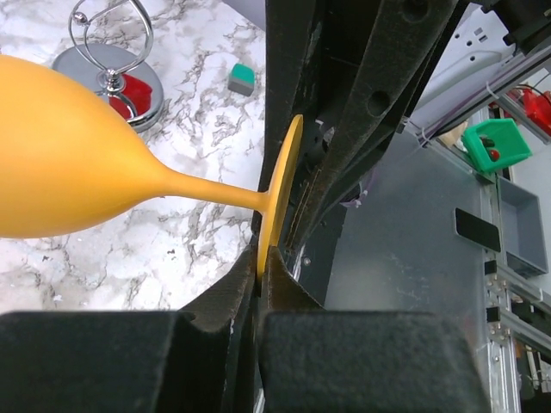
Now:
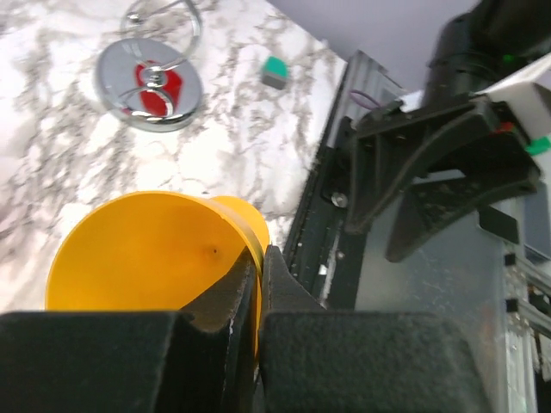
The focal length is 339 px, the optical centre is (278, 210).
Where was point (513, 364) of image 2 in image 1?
[495, 376]
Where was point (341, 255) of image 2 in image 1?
[307, 262]
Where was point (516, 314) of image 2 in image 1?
[498, 324]
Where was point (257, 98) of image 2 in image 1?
[223, 104]
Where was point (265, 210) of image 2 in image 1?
[226, 215]
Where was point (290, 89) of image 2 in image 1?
[258, 96]
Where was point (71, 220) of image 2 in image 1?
hidden
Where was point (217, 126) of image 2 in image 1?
[179, 130]
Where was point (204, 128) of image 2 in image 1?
[165, 132]
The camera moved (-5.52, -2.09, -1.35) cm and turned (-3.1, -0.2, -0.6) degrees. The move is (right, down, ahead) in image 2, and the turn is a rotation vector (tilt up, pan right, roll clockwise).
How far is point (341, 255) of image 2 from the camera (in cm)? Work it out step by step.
Match in image 1: (307, 262)
Lens distortion: small
Corrected for the turn = (307, 262) rotated by (3.1, 0.2, 0.6) degrees = (308, 244)
Parallax in x = 308 - 341 = -33 px
Pixels from centre = 308 - 278 = 30 px
Depth = (focal length * move right - pixels from centre * move ahead) / parallax = (339 * (-5.52) - 30 * (-1.35)) / (-33) = (-1871.28 - (-40.5)) / (-33) = -1830.78 / (-33) = 55.5 cm
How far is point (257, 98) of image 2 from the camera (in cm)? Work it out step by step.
Match in image 1: (223, 104)
Lens distortion: small
Corrected for the turn = (223, 104) rotated by (3.1, 0.2, 0.6) degrees = (224, 83)
Parallax in x = 224 - 257 = -33 px
Pixels from centre = 224 - 278 = -54 px
Depth = (focal length * move right - pixels from centre * move ahead) / parallax = (339 * (-5.52) - (-54) * (-1.35)) / (-33) = (-1871.28 - 72.9) / (-33) = -1944.18 / (-33) = 58.9 cm
